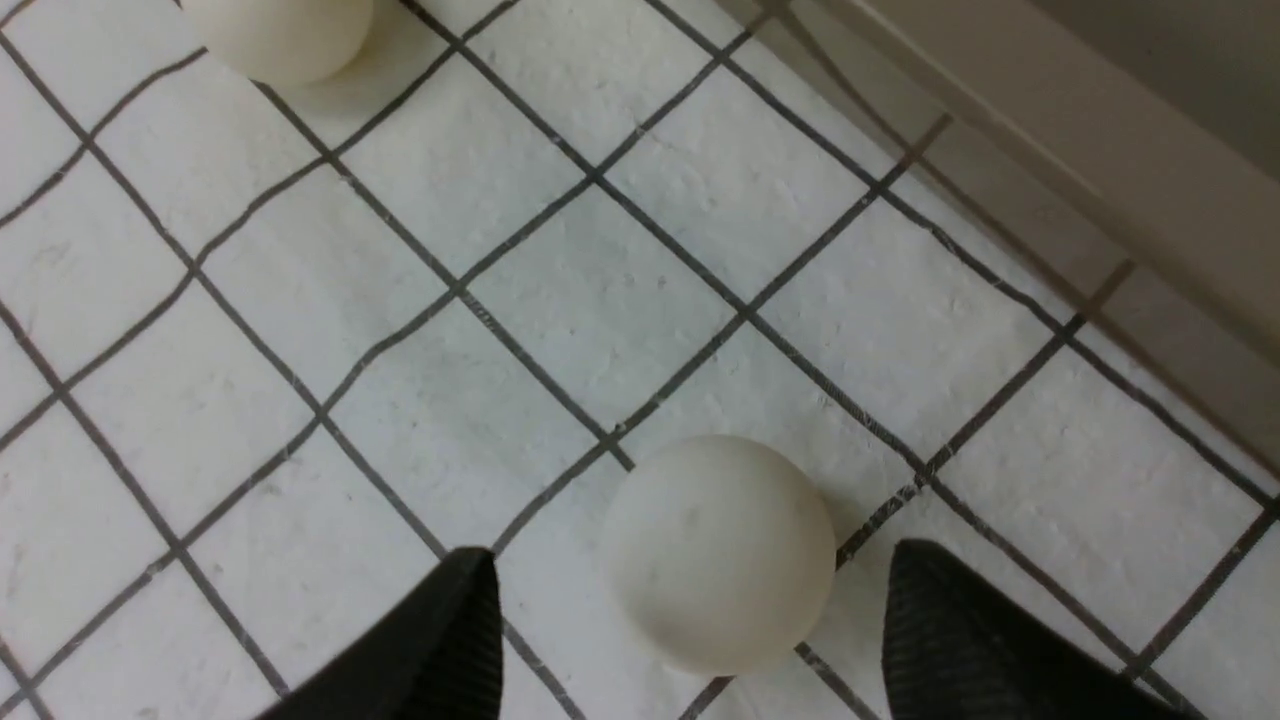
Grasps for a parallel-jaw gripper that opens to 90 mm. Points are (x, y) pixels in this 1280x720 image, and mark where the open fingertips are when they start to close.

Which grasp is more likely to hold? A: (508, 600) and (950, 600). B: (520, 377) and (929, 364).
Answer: A

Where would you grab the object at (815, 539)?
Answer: [[562, 627], [876, 497]]

